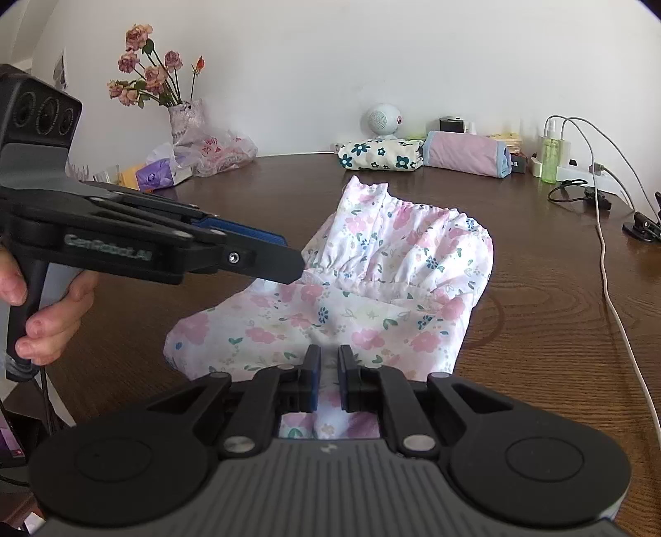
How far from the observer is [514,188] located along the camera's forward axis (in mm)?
442

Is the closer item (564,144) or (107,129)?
(564,144)

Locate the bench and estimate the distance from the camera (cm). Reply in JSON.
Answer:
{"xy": [558, 297], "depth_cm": 20.7}

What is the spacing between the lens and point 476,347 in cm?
18.2

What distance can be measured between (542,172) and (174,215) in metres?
0.635

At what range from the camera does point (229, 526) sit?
3.4cm

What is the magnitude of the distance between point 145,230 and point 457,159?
1.914 ft

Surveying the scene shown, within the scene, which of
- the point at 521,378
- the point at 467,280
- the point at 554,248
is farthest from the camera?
the point at 554,248

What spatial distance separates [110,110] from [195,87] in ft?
2.906

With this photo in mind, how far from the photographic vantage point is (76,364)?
19.7cm

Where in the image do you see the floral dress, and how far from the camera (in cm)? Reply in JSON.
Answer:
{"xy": [372, 285], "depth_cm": 19.3}

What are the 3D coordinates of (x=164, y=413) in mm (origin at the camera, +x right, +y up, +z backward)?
(-40, -32, -62)

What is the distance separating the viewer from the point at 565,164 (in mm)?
466

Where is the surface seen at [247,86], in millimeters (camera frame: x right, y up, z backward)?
(-264, 611, -815)

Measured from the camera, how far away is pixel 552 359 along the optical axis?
0.523 feet

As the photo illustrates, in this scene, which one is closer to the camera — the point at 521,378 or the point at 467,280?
the point at 521,378

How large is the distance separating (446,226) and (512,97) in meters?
0.601

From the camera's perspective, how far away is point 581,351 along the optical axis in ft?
0.518

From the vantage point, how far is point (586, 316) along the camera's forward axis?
0.182 meters
